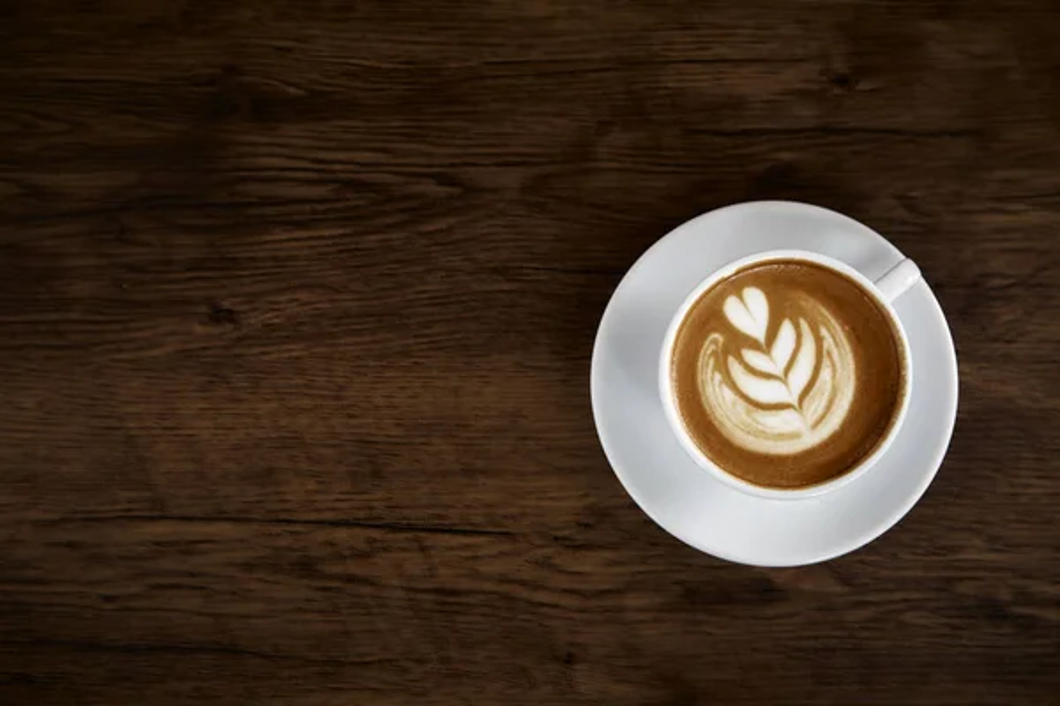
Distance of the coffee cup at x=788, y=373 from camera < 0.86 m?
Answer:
Yes.
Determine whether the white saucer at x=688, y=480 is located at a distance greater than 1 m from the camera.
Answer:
No.
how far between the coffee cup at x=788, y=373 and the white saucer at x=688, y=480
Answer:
Around 0.065 m.
